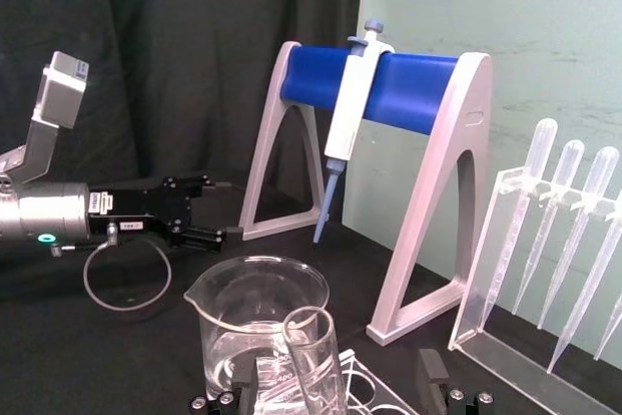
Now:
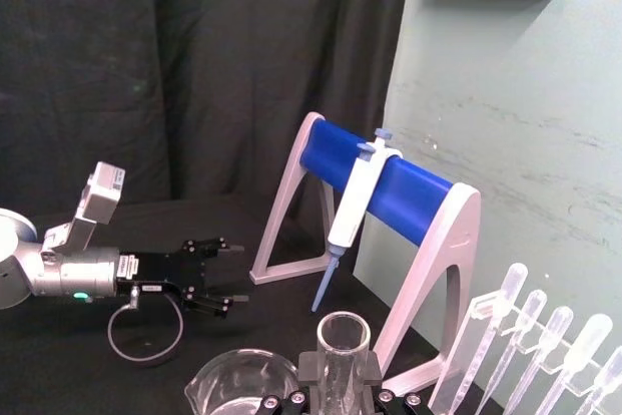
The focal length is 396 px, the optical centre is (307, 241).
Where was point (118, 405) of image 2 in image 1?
[104, 361]
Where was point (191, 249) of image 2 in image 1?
[172, 185]
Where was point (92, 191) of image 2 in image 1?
[50, 79]
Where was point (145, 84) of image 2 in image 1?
[100, 45]
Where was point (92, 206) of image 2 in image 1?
[52, 102]
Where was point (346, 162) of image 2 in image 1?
[332, 78]
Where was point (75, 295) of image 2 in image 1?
[40, 237]
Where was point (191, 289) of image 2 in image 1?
[178, 221]
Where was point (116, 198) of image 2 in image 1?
[81, 89]
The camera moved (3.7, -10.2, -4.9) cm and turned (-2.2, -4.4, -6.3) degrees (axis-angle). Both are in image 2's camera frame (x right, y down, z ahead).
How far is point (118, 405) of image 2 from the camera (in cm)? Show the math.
Match in image 1: (104, 361)
Lens distortion: small
Corrected for the turn = (104, 361) rotated by (2.2, 4.4, 6.3) degrees = (132, 320)
Disparity in y = 320 - 405 = -85 px
Pixels from centre = 320 - 241 = 79 px
Depth = (focal length · move down - pixels from centre · move ahead) / disparity = (396 · (-10.2) - 79 · (-4.9)) / (-85) = (-4039.2 - (-387.1)) / (-85) = -3652.1 / (-85) = 43.0 cm
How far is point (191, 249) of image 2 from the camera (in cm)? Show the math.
Match in image 1: (172, 185)
Lens distortion: small
Corrected for the turn = (172, 185) rotated by (2.2, 4.4, 6.3) degrees = (212, 158)
Disparity in y = 158 - 249 = -91 px
Pixels from centre = 158 - 241 = -83 px
Depth = (focal length · move down - pixels from centre · move ahead) / disparity = (396 · (-10.2) - (-83) · (-4.9)) / (-91) = (-4039.2 - 406.7) / (-91) = -4445.9 / (-91) = 48.9 cm
